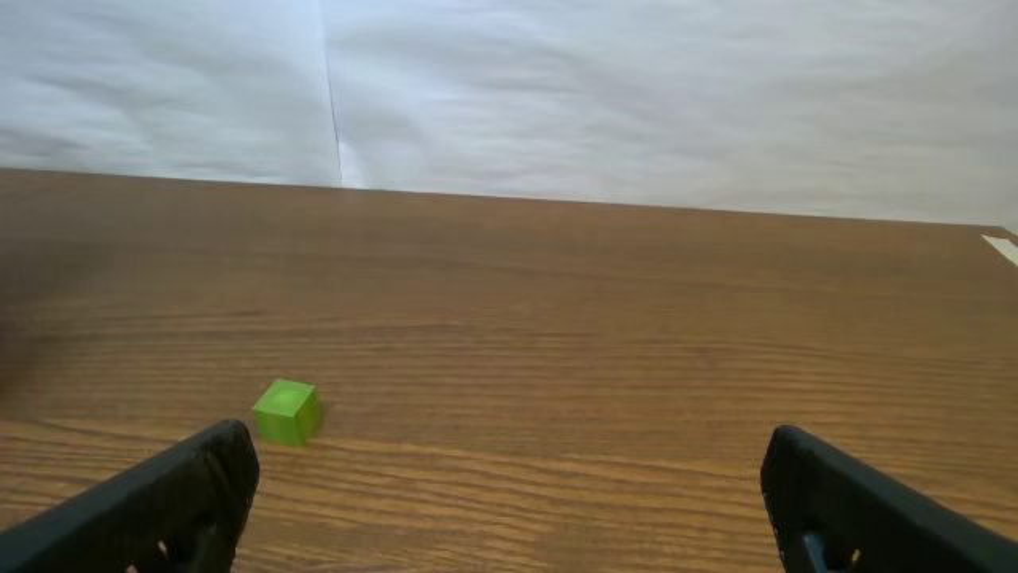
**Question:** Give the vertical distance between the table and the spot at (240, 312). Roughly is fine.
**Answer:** 0 cm

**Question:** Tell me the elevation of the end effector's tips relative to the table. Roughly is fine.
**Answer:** 17 cm

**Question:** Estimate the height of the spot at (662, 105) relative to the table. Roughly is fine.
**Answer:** 12 cm

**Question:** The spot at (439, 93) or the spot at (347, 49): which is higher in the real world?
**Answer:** the spot at (347, 49)

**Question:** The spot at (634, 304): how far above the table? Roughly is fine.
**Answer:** 0 cm

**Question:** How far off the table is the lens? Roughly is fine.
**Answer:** 25 cm

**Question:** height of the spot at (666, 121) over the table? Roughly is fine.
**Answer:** 10 cm

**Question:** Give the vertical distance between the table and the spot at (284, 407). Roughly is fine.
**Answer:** 3 cm

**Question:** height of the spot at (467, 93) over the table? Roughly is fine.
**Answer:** 12 cm

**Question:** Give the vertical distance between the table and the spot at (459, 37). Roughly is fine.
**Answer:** 17 cm

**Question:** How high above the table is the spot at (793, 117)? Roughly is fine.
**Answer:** 12 cm

